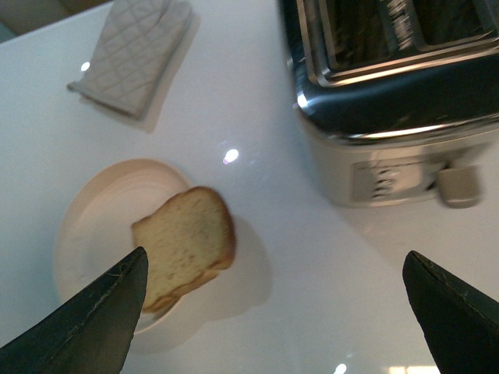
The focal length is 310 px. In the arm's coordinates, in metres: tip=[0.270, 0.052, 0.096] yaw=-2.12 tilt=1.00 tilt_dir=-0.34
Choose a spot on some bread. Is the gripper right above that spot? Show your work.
Bread: at (188, 237)
Spot straight below the gripper: (328, 315)
Offset right in the picture ≈ -0.139 m
Offset up in the picture ≈ 0.076 m
Picture right, in the arm's axes = (cos(yaw), sin(yaw)) = (cos(-2.12), sin(-2.12)) = (-0.522, -0.853)
Picture up, in the arm's axes = (-sin(yaw), cos(yaw)) = (0.853, -0.522)
Move = offset right · picture right + offset up · picture up = -0.139 · (-0.522, -0.853) + 0.076 · (0.853, -0.522) = (0.137, 0.079) m
Goal = tip + move = (0.270, 0.052) + (0.137, 0.079) = (0.407, 0.131) m
Length of the move = √(0.137² + 0.079²) = 0.158 m
Lined up (within 0.02 m)? 0.158 ≥ 0.02, so no
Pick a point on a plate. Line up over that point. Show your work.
Plate: at (129, 190)
Spot straight below the gripper: (328, 315)
Offset right in the picture ≈ -0.259 m
Offset up in the picture ≈ 0.163 m
Picture right, in the arm's axes = (cos(yaw), sin(yaw)) = (cos(-2.12), sin(-2.12)) = (-0.522, -0.853)
Picture up, in the arm's axes = (-sin(yaw), cos(yaw)) = (0.853, -0.522)
Move = offset right · picture right + offset up · picture up = -0.259 · (-0.522, -0.853) + 0.163 · (0.853, -0.522) = (0.274, 0.136) m
Goal = tip + move = (0.270, 0.052) + (0.274, 0.136) = (0.544, 0.188) m
Length of the move = √(0.274² + 0.136²) = 0.306 m
Already lined up (within 0.02 m)? 0.306 ≥ 0.02, so no
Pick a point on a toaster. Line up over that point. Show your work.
Toaster: at (395, 77)
Spot straight below the gripper: (328, 315)
Offset right in the picture ≈ 0.063 m
Offset up in the picture ≈ 0.117 m
Picture right, in the arm's axes = (cos(yaw), sin(yaw)) = (cos(-2.12), sin(-2.12)) = (-0.522, -0.853)
Picture up, in the arm's axes = (-sin(yaw), cos(yaw)) = (0.853, -0.522)
Move = offset right · picture right + offset up · picture up = 0.063 · (-0.522, -0.853) + 0.117 · (0.853, -0.522) = (0.067, -0.115) m
Goal = tip + move = (0.270, 0.052) + (0.067, -0.115) = (0.337, -0.063) m
Length of the move = √(0.067² + (-0.115)²) = 0.133 m
Already lined up (within 0.02 m)? 0.133 ≥ 0.02, so no
